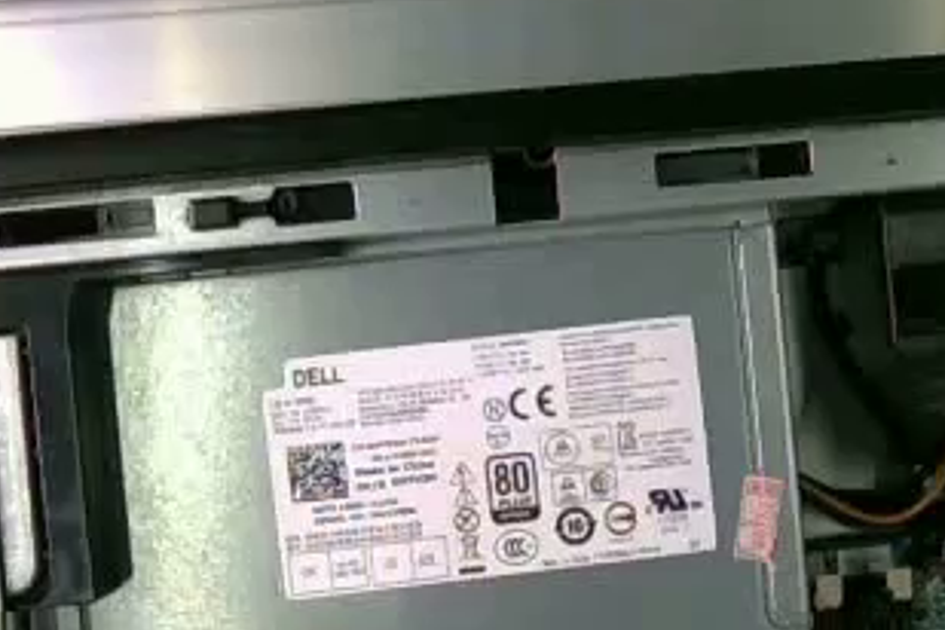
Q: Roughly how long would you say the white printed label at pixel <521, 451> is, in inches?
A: It comes to about 3.0 in.
